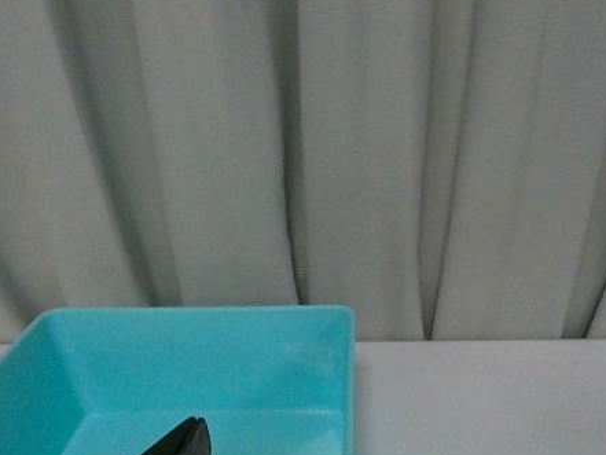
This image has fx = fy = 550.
Q1. Moving forward 20 in along where it's aimed, does the hand stay short of the teal bin at (x=92, y=384)?
A1. nope

Q2. Where does the teal bin at (x=92, y=384) sit laterally compared with the fingertips?
A2. 9.4 in left

